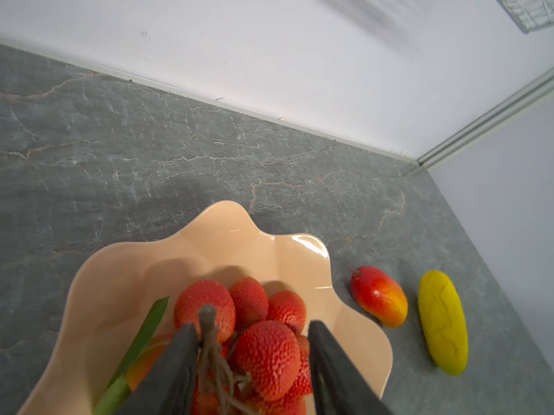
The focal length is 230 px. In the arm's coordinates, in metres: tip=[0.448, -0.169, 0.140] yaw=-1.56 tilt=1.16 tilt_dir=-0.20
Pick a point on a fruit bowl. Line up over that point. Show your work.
Fruit bowl: pixel (222, 249)
Where the gripper would land: (175, 364)
Offset right in the image: about 0.017 m
Offset up in the image: about 0.076 m
Image right, in the arm's axes = (cos(yaw), sin(yaw)) = (cos(-1.56), sin(-1.56)) = (0.011, -1.000)
Image up, in the arm's axes = (-sin(yaw), cos(yaw)) = (1.000, 0.011)
Move = offset right * image right + offset up * image up = 0.017 * (0.011, -1.000) + 0.076 * (1.000, 0.011) = (0.076, -0.016) m
New position = tip + move = (0.448, -0.169) + (0.076, -0.016) = (0.524, -0.185) m
Distance to move = sqrt(0.076^2 + (-0.016)^2) = 0.078 m
Lined up before moving (within 0.02 m)? 0.078 >= 0.02, so no
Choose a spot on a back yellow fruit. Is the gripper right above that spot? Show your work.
Back yellow fruit: pixel (439, 303)
Where the gripper would land: (175, 364)
Offset right in the image: about 0.343 m
Offset up in the image: about 0.074 m
Image right, in the arm's axes = (cos(yaw), sin(yaw)) = (cos(-1.56), sin(-1.56)) = (0.011, -1.000)
Image up, in the arm's axes = (-sin(yaw), cos(yaw)) = (1.000, 0.011)
Move = offset right * image right + offset up * image up = 0.343 * (0.011, -1.000) + 0.074 * (1.000, 0.011) = (0.078, -0.342) m
New position = tip + move = (0.448, -0.169) + (0.078, -0.342) = (0.526, -0.511) m
Distance to move = sqrt(0.078^2 + (-0.342)^2) = 0.351 m
Lined up (within 0.02 m)? 0.351 >= 0.02, so no
